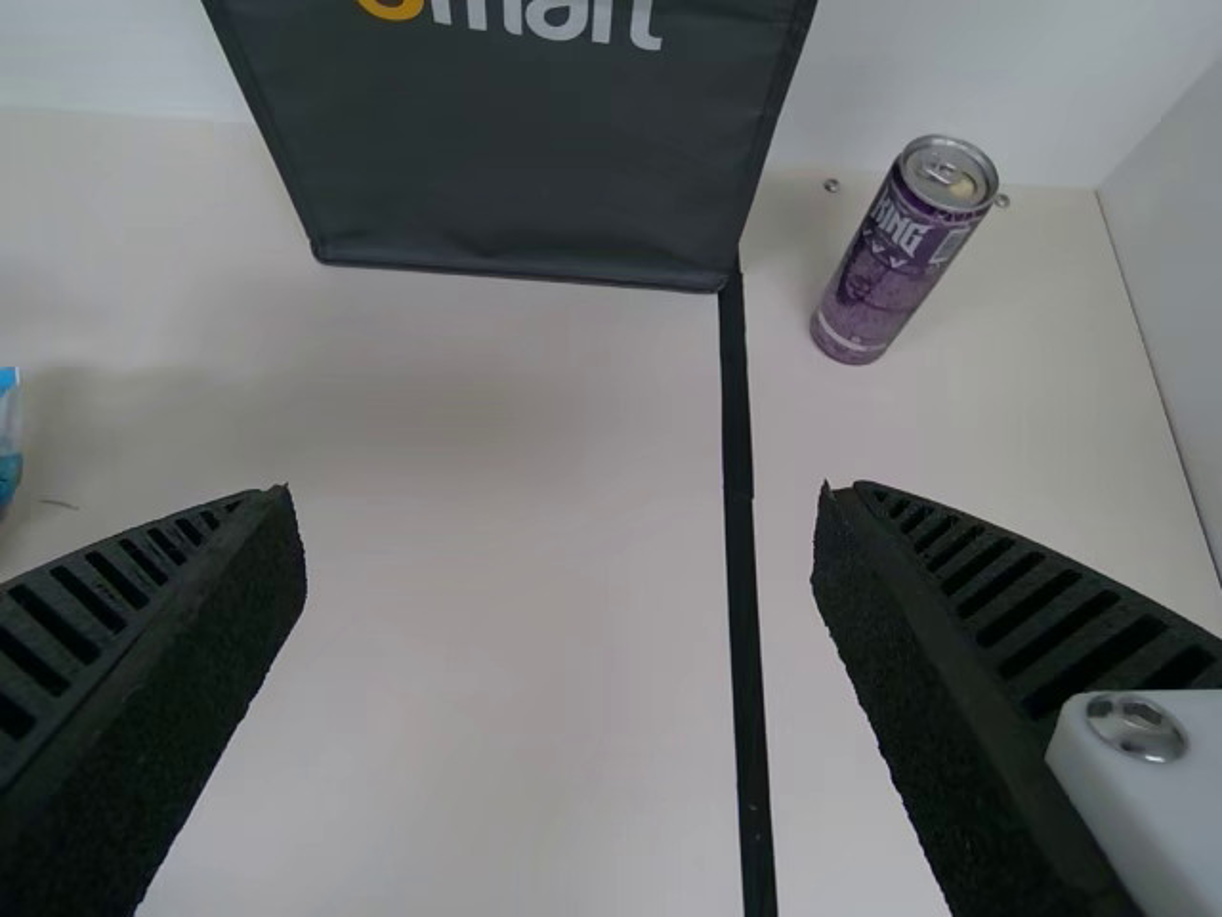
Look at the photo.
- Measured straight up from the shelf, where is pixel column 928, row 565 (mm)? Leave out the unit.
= 347
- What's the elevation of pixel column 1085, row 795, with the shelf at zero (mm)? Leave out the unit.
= 371
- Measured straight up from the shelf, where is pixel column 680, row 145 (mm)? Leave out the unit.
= 120
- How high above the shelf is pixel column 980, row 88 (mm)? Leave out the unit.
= 78
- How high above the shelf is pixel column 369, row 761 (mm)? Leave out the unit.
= 0
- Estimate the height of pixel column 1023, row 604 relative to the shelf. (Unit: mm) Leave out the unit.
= 357
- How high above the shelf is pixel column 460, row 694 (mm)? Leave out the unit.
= 0
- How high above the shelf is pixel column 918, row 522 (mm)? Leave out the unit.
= 341
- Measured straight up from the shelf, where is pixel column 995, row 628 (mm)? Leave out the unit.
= 357
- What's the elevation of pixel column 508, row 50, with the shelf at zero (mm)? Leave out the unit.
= 170
